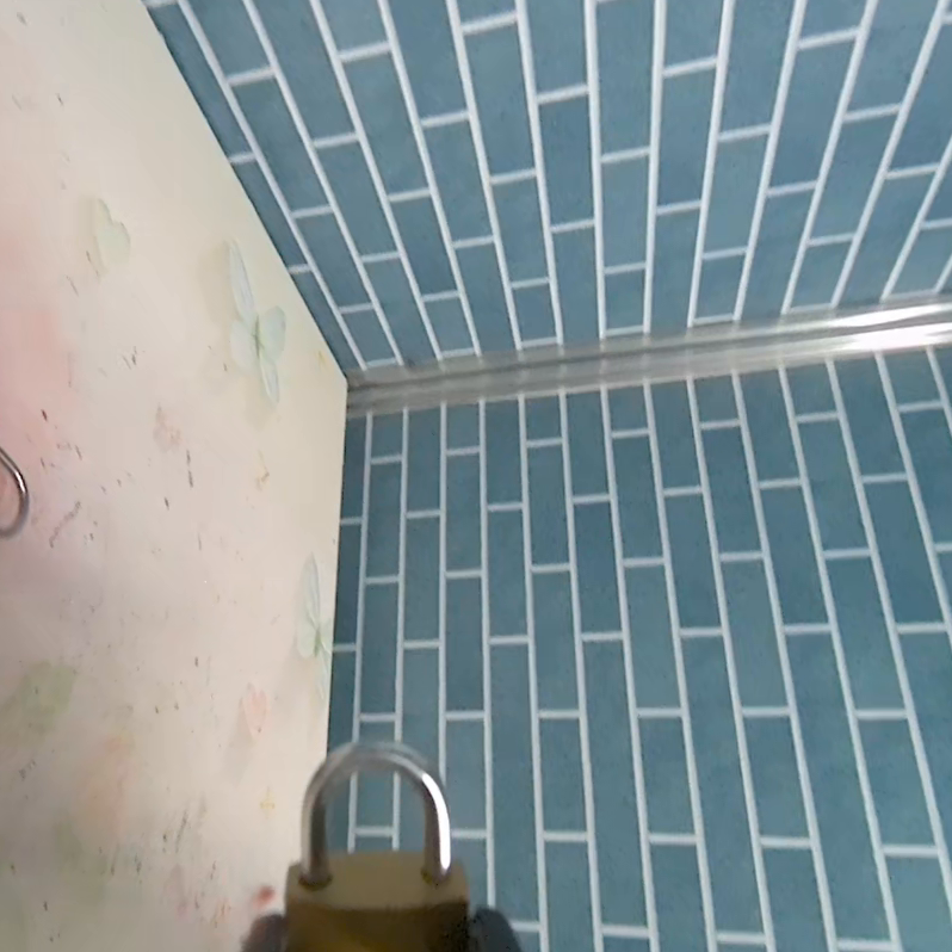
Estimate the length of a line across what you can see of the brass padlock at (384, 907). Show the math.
Physical span ≈ 2.0 cm
Edges: (285, 907), (468, 907)
Span in the image = 468 - 285 = 183 px
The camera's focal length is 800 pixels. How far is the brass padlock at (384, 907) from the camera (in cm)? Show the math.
Distance = focal length × physical span / span in the image = 800 × 2.0 / 183 = 8.7 cm
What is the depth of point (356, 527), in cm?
82.3
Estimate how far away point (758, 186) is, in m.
0.617
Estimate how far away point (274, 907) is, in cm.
55.2
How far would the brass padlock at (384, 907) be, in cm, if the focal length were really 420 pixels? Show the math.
Distance = focal length × physical span / span in the image = 420 × 2.0 / 183 = 4.6 cm
